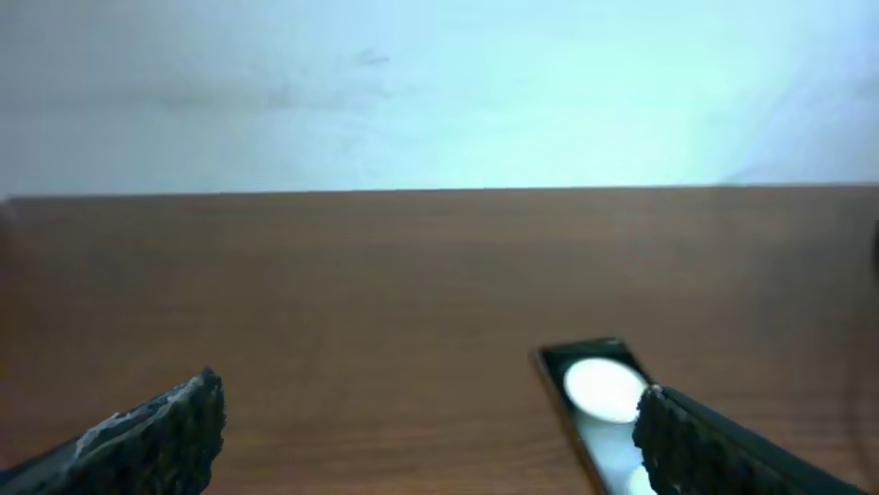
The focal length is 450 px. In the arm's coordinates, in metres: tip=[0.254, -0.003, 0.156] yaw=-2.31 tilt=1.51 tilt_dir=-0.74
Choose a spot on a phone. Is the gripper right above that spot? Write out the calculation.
Phone: pixel (596, 378)
Spot straight below the gripper: below the image
Offset right in the image ~ 0.110 m
Offset up in the image ~ 0.166 m
Image right, in the arm's axes = (cos(yaw), sin(yaw)) = (cos(-2.31), sin(-2.31)) = (-0.674, -0.739)
Image up, in the arm's axes = (-sin(yaw), cos(yaw)) = (0.739, -0.674)
Move = offset right * image right + offset up * image up = 0.110 * (-0.674, -0.739) + 0.166 * (0.739, -0.674) = (0.049, -0.193) m
Target = tip + move = (0.254, -0.003) + (0.049, -0.193) = (0.303, -0.196) m
Length of the move = sqrt(0.049**2 + (-0.193)**2) = 0.199 m
Lined up (within 0.02 m)? 0.199 >= 0.02, so no
